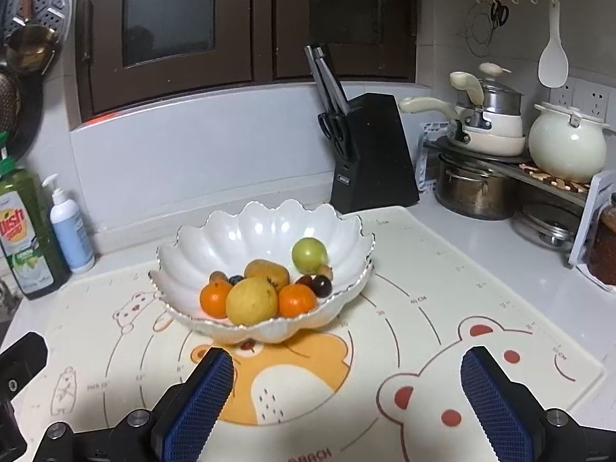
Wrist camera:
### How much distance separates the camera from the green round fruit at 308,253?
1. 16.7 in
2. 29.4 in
1

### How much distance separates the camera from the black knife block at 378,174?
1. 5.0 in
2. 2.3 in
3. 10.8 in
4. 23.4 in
4

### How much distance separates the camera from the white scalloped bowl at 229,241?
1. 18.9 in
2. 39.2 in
1

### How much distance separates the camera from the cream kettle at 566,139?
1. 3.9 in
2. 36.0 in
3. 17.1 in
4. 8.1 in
3

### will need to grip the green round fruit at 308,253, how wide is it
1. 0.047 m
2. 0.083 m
1

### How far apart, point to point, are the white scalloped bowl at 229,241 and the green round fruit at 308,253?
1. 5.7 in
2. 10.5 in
1

